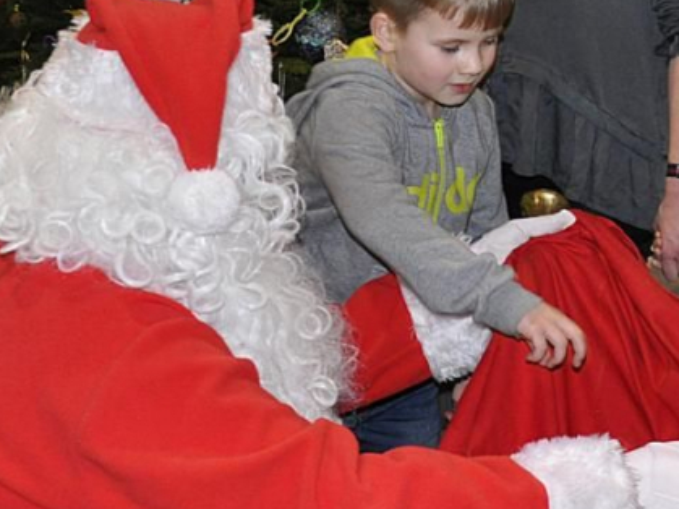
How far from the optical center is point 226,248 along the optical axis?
183 cm

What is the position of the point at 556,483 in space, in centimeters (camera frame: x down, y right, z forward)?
(27, 26, 180)

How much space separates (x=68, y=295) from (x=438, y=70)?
91 centimetres

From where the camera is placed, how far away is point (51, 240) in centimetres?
179

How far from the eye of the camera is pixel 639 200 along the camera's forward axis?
2775 mm

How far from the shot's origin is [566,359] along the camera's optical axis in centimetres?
236

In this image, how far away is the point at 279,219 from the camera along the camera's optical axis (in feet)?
6.30

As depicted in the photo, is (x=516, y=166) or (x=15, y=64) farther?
(x=15, y=64)

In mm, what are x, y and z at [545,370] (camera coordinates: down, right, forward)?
(185, 328, 2401)

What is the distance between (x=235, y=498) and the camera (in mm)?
1637

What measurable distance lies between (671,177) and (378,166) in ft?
1.93

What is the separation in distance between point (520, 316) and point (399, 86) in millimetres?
558

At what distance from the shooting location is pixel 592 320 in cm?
241

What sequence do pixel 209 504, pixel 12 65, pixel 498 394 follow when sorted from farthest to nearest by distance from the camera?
pixel 12 65
pixel 498 394
pixel 209 504

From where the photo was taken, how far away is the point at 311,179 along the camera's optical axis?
2.57 m

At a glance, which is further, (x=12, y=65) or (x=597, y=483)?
(x=12, y=65)

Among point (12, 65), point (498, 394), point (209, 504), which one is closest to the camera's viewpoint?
point (209, 504)

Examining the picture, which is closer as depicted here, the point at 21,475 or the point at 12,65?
the point at 21,475

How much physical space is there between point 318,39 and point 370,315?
145cm

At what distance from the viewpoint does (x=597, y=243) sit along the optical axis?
247 centimetres

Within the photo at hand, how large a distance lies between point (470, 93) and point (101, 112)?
0.91m

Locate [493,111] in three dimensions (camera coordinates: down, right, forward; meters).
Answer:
(-0.26, 0.28, 2.71)

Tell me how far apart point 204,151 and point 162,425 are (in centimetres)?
33
